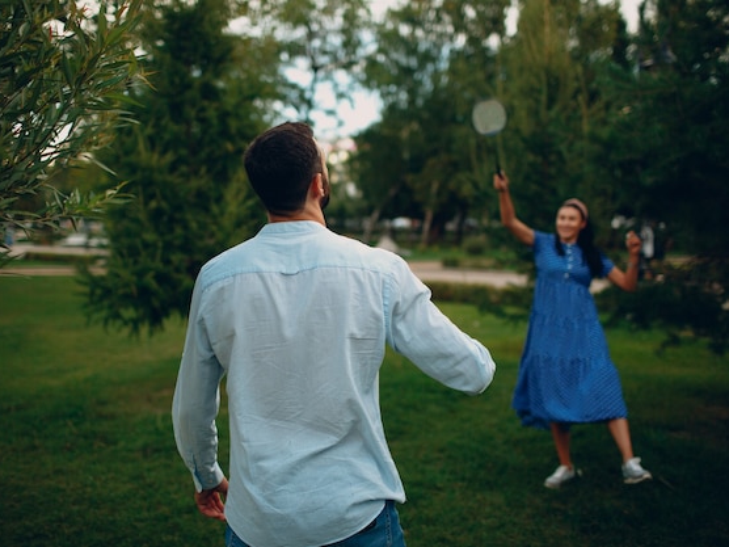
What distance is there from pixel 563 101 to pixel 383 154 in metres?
35.6

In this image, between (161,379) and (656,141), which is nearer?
(656,141)

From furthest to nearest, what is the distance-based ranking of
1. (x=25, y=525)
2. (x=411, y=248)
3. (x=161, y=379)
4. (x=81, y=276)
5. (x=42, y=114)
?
(x=411, y=248), (x=161, y=379), (x=81, y=276), (x=25, y=525), (x=42, y=114)

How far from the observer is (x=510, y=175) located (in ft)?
30.8

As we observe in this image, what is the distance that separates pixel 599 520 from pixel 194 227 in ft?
18.0

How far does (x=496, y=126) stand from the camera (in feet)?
26.7

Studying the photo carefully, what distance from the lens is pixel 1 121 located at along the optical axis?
204cm

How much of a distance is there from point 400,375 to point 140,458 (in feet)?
15.0

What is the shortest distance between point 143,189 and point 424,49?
33.0 m

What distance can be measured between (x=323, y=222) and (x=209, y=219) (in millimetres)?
6101

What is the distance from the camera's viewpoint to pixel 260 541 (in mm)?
1865

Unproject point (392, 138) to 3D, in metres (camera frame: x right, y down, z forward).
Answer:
(1.93, -9.31, 43.12)

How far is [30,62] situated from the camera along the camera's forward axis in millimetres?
2116

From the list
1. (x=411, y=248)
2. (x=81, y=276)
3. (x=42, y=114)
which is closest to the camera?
(x=42, y=114)

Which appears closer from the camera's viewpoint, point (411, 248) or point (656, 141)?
point (656, 141)

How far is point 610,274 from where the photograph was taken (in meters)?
5.42

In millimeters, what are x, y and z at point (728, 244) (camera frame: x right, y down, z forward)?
(3094, -245, 5386)

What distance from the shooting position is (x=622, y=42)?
643 centimetres

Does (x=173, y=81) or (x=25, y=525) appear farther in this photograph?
(x=173, y=81)

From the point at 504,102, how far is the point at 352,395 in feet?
31.3

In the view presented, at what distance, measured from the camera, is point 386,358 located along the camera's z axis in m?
11.3

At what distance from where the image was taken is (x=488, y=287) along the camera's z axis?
703 inches

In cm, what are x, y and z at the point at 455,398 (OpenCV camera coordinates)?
(121, 166, 834)
